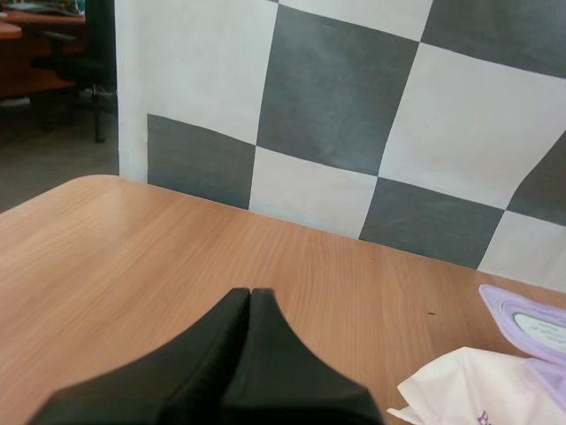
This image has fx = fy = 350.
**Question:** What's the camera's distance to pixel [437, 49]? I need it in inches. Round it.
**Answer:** About 13 inches.

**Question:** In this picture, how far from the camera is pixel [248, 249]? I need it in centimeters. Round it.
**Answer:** I'd say 39 centimeters.

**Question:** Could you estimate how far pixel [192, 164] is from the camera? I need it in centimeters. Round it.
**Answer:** The depth is 47 centimeters.

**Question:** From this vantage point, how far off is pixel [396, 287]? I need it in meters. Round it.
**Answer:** Its depth is about 0.38 meters.

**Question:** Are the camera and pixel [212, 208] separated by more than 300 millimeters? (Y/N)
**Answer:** Y

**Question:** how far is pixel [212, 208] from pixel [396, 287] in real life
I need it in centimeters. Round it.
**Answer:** My estimate is 25 centimeters.

